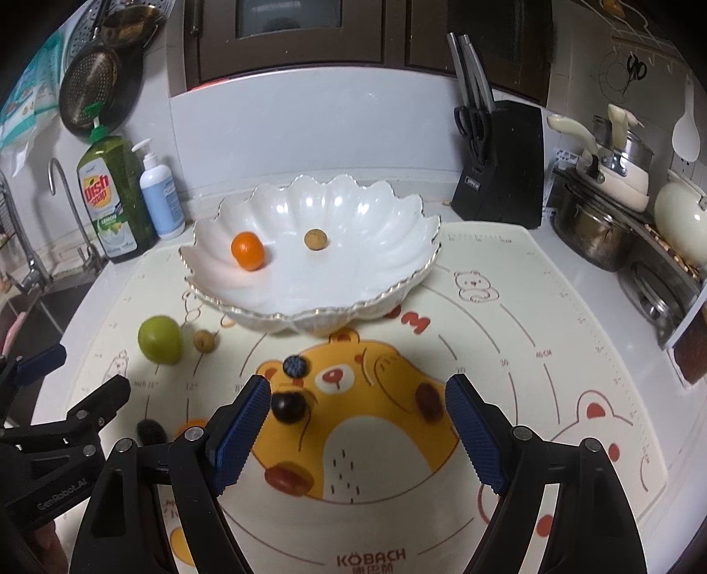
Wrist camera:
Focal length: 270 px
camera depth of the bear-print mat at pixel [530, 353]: 24 cm
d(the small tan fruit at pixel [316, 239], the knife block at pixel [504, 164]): 31 cm
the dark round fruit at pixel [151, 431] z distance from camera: 15 cm
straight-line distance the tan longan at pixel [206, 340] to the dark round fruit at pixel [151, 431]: 10 cm
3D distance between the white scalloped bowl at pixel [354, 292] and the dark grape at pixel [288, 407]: 15 cm
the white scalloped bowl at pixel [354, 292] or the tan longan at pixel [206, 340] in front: The tan longan
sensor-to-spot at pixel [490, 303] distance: 29 cm
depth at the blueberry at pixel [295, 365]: 21 cm
